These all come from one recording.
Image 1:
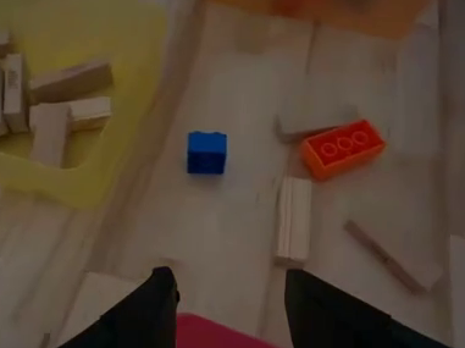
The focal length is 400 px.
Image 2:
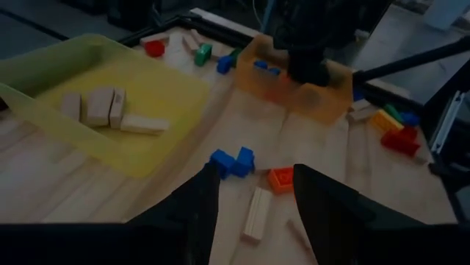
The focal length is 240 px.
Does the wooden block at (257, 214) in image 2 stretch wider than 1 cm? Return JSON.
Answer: {"result": true}
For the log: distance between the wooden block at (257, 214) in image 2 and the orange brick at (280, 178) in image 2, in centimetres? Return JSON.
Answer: {"result_cm": 6.8}
